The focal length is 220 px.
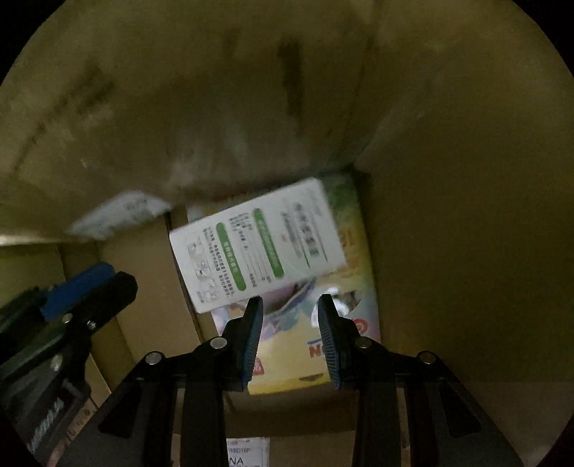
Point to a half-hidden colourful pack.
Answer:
[359,287]

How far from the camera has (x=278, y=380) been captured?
0.165m

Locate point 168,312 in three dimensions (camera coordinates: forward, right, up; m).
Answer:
(0.177, -0.109, -0.066)

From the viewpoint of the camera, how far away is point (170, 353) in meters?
0.180

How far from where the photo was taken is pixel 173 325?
0.178m

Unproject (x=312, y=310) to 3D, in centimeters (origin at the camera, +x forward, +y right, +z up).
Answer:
(16.2, 2.1, -5.3)

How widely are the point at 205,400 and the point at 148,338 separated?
0.186 m

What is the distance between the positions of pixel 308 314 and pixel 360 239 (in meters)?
0.070

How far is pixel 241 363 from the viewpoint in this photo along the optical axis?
0.224ft

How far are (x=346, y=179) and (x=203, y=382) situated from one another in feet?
0.519

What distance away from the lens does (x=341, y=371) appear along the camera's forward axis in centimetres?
7.6

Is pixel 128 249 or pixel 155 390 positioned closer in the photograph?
pixel 155 390

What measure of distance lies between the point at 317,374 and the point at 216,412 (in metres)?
0.145

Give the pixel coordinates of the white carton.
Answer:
(257, 248)

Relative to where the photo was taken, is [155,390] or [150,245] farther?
[150,245]

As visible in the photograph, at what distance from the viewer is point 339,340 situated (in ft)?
0.303

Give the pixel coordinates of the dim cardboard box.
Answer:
[466, 216]

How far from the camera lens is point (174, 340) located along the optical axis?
17.9 centimetres

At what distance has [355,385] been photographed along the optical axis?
0.239ft
